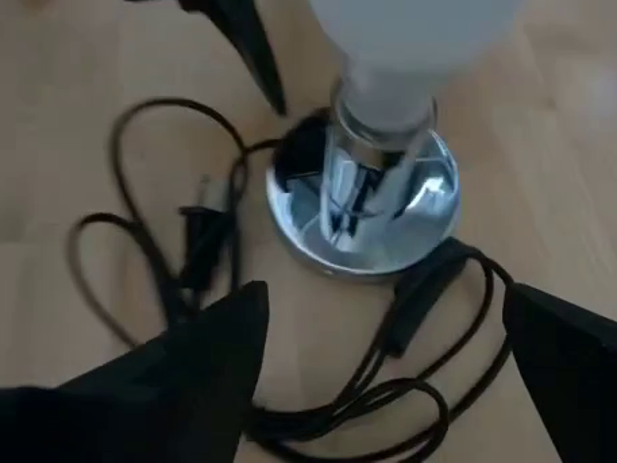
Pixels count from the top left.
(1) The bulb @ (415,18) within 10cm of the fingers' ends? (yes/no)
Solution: Yes.
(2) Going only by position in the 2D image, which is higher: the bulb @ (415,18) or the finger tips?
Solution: The bulb @ (415,18).
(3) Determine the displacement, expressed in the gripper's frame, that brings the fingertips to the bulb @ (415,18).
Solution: Right 0.5cm, up 6.4cm and forward 0.8cm.
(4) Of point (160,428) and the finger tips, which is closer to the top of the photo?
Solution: The finger tips.
